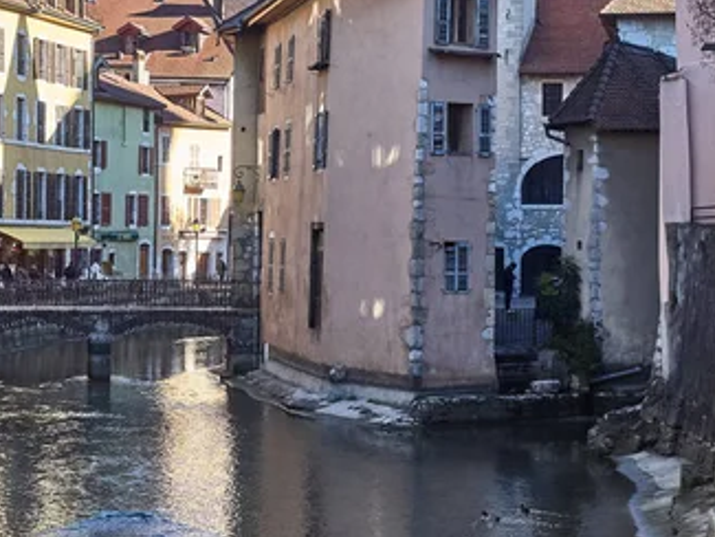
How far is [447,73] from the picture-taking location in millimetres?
37147

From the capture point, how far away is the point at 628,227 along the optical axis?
40.3m

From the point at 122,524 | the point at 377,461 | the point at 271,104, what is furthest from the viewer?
the point at 271,104

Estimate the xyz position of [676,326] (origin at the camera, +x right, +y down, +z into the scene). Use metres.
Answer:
(6.03, 1.10, 30.80)

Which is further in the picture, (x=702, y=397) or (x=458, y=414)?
(x=458, y=414)

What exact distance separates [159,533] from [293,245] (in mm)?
20922

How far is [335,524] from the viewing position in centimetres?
2505

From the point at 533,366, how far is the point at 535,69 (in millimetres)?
21714

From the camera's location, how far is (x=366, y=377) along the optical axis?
1517 inches

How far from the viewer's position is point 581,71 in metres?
58.7

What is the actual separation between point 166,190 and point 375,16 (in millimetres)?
42072

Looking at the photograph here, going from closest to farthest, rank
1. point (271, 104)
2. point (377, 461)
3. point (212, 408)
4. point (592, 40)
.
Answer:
1. point (377, 461)
2. point (212, 408)
3. point (271, 104)
4. point (592, 40)

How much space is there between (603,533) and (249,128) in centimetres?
3369

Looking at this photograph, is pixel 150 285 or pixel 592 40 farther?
pixel 592 40

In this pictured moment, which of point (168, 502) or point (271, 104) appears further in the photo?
point (271, 104)

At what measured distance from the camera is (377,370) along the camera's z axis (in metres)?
38.2

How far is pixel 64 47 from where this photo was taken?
67880 millimetres

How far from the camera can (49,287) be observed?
47275 millimetres

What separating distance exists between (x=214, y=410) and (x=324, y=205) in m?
5.78

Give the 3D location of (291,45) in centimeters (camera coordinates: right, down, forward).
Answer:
(-186, -630, 4578)

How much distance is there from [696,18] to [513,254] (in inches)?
1133

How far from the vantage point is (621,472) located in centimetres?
2981

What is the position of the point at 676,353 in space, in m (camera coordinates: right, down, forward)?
(5.92, 1.57, 30.26)
